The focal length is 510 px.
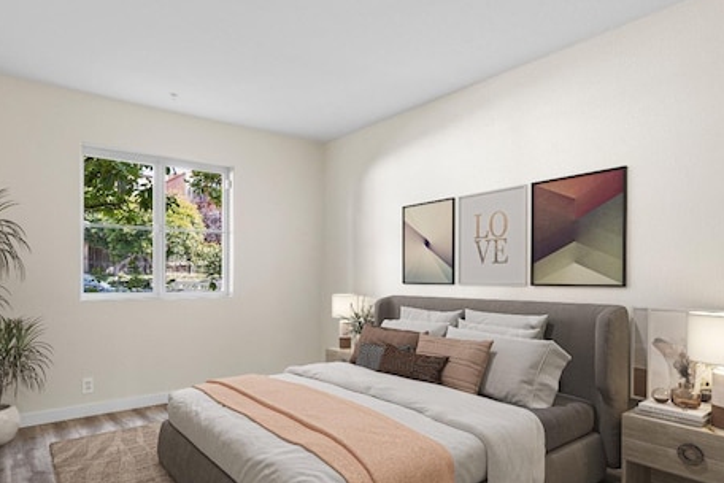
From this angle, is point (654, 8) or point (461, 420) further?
point (654, 8)

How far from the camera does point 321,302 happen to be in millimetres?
5828

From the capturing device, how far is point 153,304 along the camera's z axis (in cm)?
478

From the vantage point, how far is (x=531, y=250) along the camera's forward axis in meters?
3.60

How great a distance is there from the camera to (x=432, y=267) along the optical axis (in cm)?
438

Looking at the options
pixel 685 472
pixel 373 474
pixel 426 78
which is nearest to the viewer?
pixel 373 474

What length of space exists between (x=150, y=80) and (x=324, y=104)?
1.40 meters

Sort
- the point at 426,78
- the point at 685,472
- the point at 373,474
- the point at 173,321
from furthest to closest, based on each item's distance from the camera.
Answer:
the point at 173,321 > the point at 426,78 > the point at 685,472 > the point at 373,474

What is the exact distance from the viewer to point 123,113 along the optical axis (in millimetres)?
4672

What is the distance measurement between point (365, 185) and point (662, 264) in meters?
3.02

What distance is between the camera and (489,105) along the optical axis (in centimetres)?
396

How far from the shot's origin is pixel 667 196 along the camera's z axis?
2866mm

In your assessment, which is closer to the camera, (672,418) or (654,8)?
(672,418)

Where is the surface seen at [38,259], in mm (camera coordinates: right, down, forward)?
(-2553, 158, 4232)

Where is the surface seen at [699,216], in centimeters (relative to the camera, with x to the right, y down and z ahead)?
(188, -14, 272)

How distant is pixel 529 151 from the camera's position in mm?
3648

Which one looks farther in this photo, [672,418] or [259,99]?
[259,99]

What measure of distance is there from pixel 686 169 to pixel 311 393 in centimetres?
248

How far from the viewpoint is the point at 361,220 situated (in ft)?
17.4

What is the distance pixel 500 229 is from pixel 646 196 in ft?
3.55

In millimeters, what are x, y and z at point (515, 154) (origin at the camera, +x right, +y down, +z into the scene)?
(1139, -634, 3745)

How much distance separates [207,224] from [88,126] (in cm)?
132

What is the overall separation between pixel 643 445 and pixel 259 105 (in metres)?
3.97
